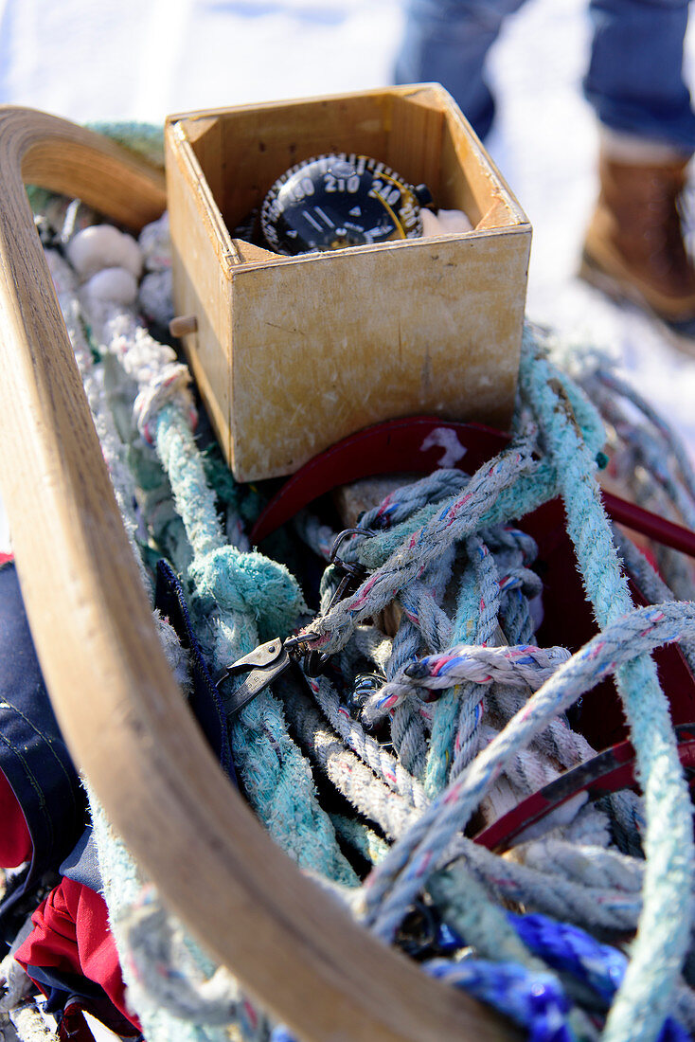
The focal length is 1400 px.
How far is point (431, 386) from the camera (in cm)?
75.7
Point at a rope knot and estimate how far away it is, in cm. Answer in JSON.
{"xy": [250, 587], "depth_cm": 69.4}
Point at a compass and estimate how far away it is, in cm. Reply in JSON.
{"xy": [340, 206], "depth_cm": 76.2}
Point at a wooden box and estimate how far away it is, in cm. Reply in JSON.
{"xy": [350, 297], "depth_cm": 70.5}
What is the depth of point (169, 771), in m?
0.49
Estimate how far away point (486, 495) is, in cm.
70.5
